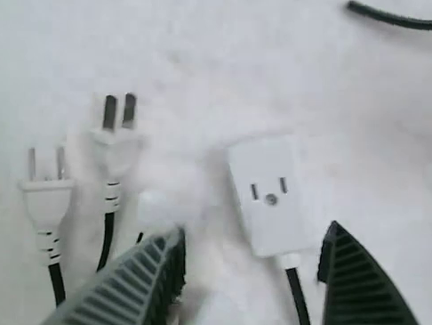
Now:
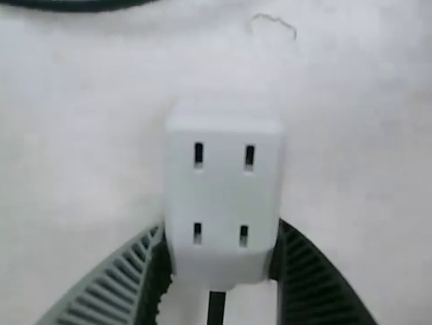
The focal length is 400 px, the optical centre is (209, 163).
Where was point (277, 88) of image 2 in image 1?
out of view
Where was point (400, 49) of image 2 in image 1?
out of view
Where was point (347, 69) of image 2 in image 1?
out of view
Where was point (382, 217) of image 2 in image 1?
out of view
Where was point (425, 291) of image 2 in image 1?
out of view
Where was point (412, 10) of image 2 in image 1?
out of view
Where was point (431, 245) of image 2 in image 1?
out of view
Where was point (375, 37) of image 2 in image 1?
out of view
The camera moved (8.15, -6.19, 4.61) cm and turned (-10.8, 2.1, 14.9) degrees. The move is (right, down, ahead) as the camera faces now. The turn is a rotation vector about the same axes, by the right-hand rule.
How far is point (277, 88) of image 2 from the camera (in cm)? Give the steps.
Match in image 1: out of view, so can't triangulate
Estimated depth ~ 11.3 cm
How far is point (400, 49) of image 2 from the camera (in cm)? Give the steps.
Match in image 1: out of view, so can't triangulate
Estimated depth ~ 10.8 cm
